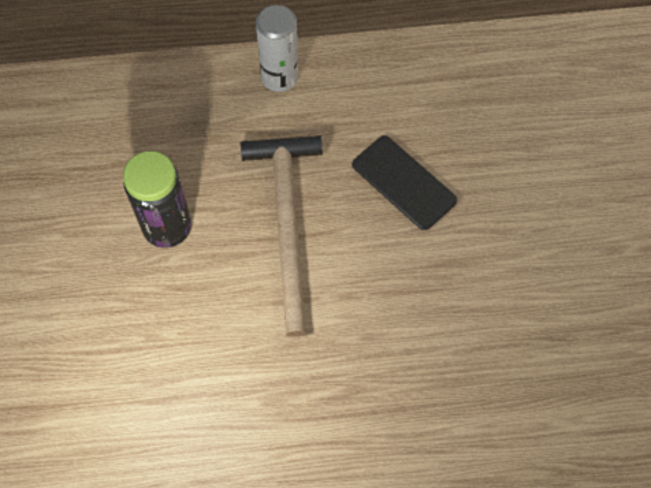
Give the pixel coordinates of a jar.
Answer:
(157, 198)

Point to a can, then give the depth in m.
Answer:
[278,48], 1.216 m

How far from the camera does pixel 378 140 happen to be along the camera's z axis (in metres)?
1.277

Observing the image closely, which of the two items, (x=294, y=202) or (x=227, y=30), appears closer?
(x=294, y=202)

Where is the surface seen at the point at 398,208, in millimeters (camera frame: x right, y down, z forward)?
(97, -47, 1239)

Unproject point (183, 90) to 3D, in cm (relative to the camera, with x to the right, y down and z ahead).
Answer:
(-20.1, -21.8, 131.6)

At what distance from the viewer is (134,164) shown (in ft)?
3.592

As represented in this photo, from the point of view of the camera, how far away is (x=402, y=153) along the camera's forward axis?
1269mm

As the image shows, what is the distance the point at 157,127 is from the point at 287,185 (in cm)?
21.1

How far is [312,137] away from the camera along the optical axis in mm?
1259

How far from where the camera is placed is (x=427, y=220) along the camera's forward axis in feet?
4.034

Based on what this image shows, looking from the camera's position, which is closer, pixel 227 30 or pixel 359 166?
pixel 359 166

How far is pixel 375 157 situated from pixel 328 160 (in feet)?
0.208

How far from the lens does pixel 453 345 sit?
1.171 meters

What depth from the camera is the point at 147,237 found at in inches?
47.16

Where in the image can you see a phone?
(404, 182)

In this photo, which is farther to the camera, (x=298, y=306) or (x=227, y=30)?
(x=227, y=30)

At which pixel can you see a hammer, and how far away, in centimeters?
[286, 216], 121.1 centimeters

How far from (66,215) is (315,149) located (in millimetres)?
345

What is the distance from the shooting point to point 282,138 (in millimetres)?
1260

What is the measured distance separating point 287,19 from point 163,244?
33.2cm
